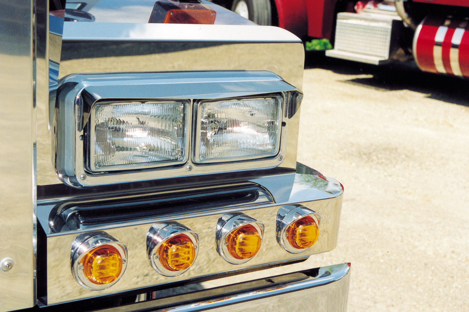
(1) Does a 60 mm opening suffice to grasp the amber turn signal lamp located at column 98, row 260 across its width? (yes/no)
Solution: no
(2) how long is the chrome headlight housing located at column 172, row 125
Solution: 375 mm
(3) Along whichever side is longest, how long is the chrome headlight bezel located at column 164, row 91?
Solution: 367 mm
(4) Ignore everything else; how wide is the amber lens located at column 102, row 264?
Solution: 60 mm
(5) Actual length of the headlight lens located at column 138, row 135, please.
Solution: 148 mm
